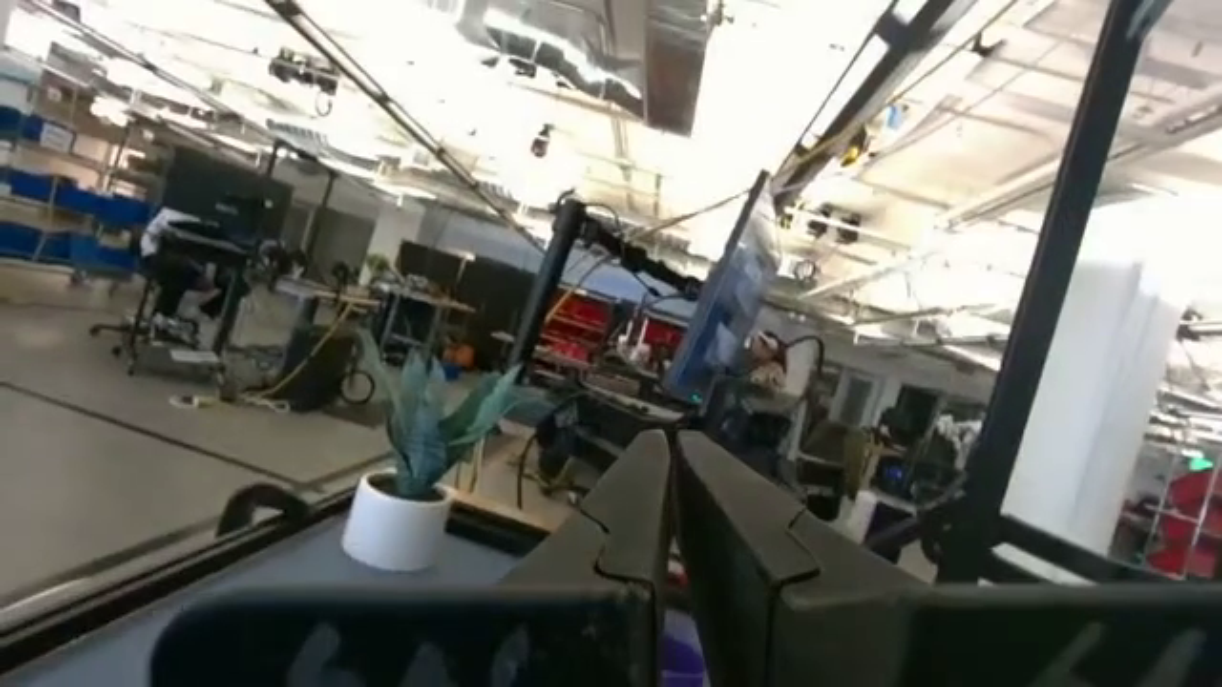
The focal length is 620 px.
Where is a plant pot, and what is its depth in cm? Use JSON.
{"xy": [396, 525], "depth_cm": 63.1}
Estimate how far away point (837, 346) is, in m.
4.843
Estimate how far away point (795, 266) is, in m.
4.928
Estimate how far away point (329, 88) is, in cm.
520.6
